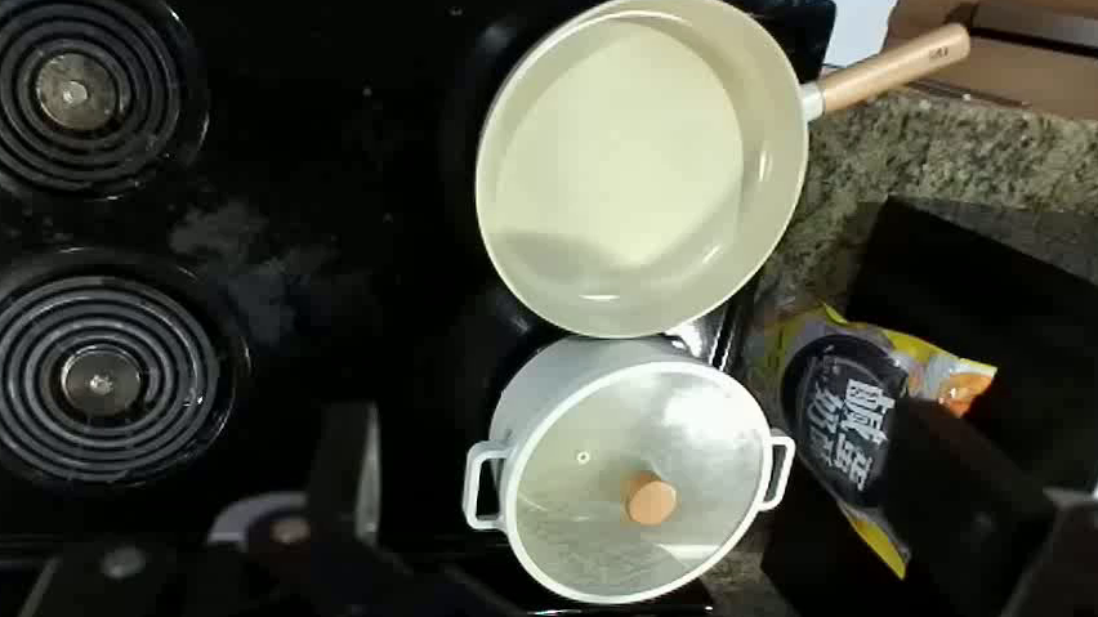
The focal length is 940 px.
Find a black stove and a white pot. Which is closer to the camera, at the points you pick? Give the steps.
Black stove: at (177, 71), depth ≈ 71.5 cm
White pot: at (624, 415), depth ≈ 81.1 cm
Depths: 71.5 < 81.1
Closer: black stove
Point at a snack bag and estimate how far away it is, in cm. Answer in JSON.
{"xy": [835, 367], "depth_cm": 87.0}
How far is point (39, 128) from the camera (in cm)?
70.9
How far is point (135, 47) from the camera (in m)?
0.700
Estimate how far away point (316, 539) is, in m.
0.114
